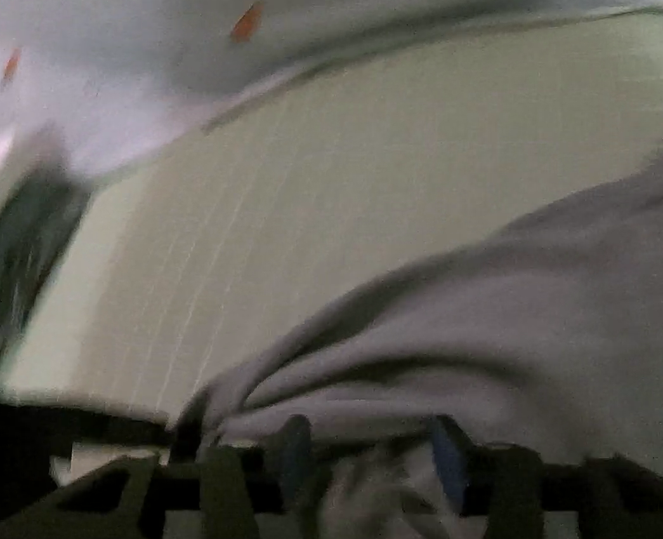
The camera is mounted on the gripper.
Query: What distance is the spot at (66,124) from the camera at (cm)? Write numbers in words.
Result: Seventy-one centimetres
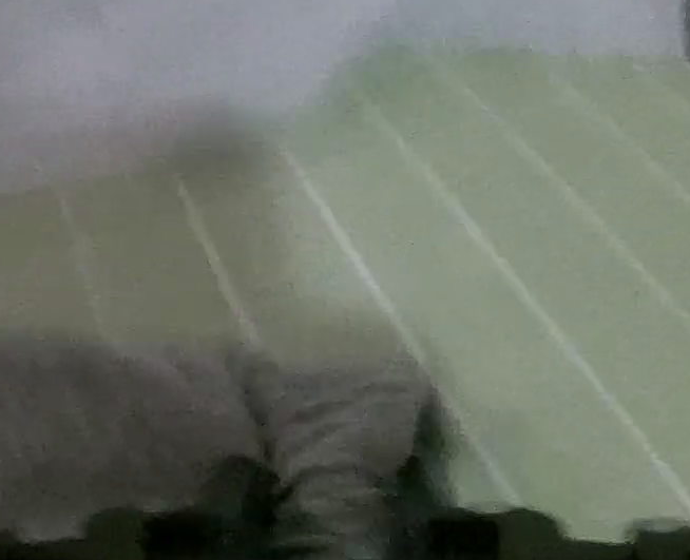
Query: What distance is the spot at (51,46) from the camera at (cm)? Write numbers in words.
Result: Twenty-six centimetres
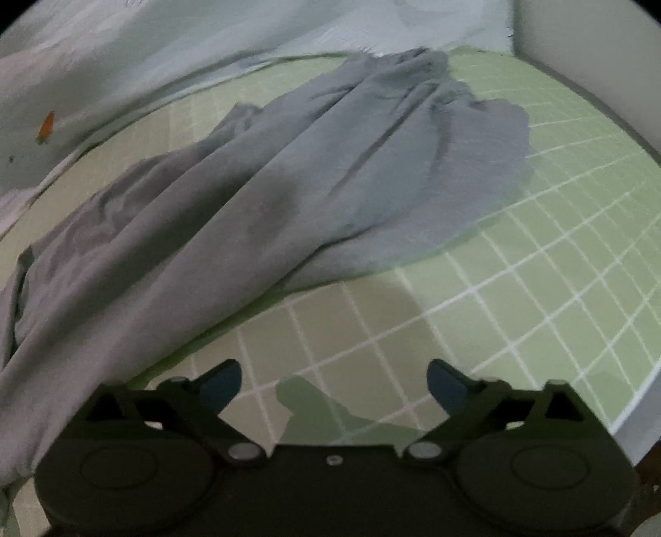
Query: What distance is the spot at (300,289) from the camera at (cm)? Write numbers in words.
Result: Twenty-one centimetres
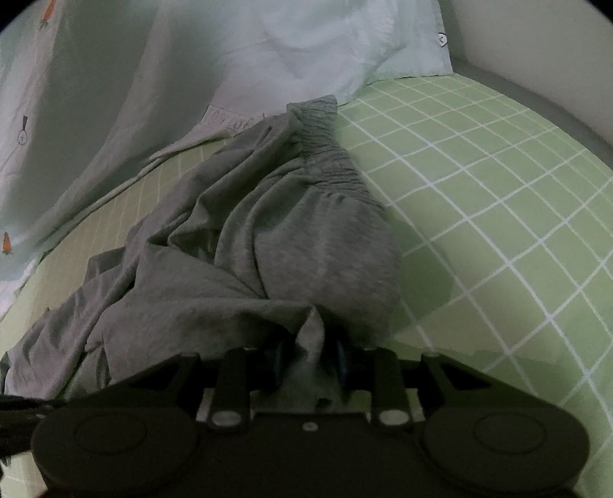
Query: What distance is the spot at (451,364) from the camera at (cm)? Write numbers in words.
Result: Eight centimetres
